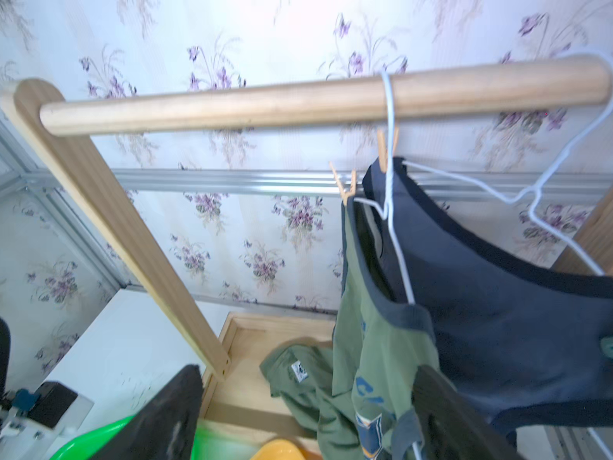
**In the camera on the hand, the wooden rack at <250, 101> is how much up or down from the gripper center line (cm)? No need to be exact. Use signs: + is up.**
8

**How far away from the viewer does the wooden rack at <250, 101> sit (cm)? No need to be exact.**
20

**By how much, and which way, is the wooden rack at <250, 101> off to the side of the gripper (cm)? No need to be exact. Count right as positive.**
-4

